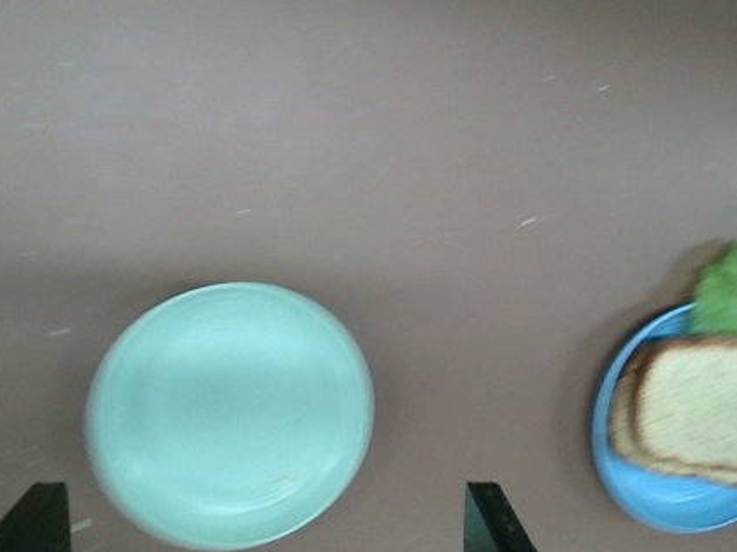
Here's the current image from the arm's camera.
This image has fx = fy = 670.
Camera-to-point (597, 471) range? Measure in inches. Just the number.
23.5
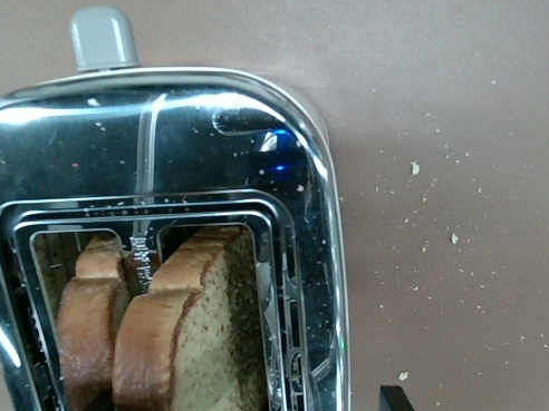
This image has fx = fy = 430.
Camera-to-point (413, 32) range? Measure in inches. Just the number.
12.0
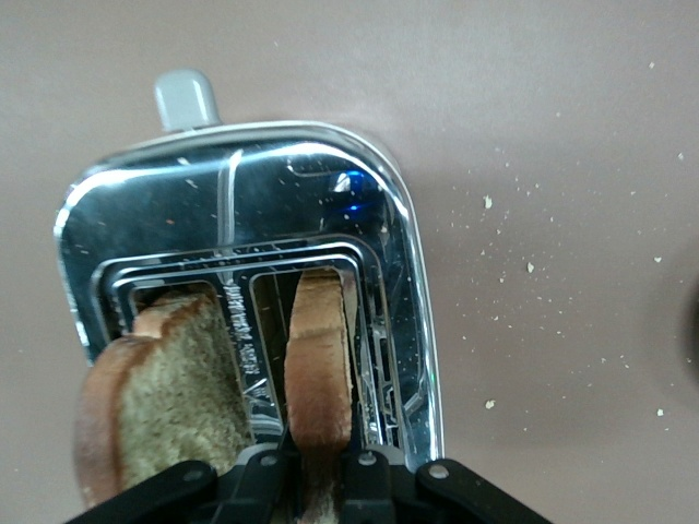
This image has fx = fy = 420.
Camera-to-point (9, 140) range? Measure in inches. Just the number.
13.3
